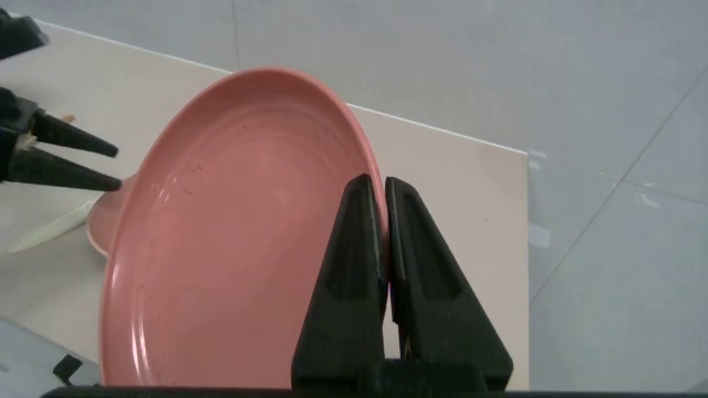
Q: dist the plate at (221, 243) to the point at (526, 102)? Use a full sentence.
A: The plate at (221, 243) and the point at (526, 102) sit about 59.2 cm from each other.
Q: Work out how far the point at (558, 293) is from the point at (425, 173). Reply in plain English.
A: Straight-line distance, the point at (558, 293) to the point at (425, 173): 49.4 cm.
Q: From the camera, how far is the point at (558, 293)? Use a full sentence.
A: Seen from the camera, the point at (558, 293) lies at a depth of 83.2 cm.
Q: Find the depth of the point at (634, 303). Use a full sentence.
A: The point at (634, 303) appears at a camera distance of 77.0 cm.
